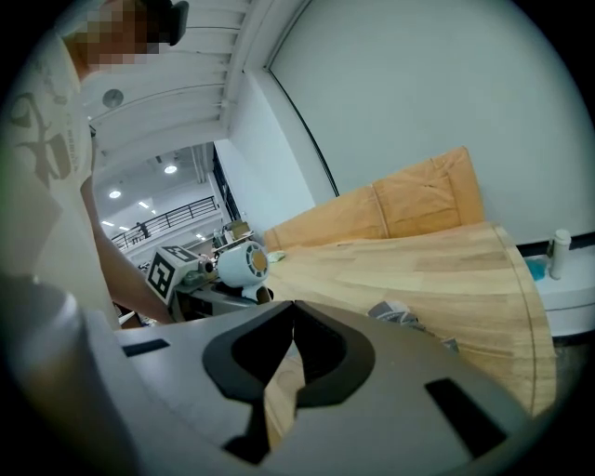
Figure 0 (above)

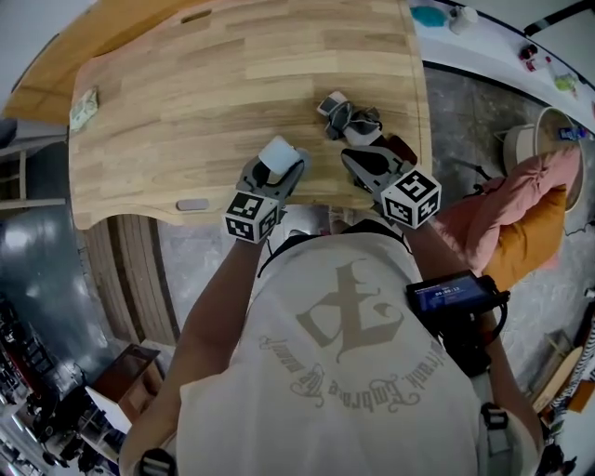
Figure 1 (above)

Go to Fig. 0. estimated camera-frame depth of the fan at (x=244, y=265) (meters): 0.17
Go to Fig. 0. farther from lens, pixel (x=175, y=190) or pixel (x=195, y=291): pixel (x=175, y=190)
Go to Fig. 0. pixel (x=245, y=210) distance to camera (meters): 2.56
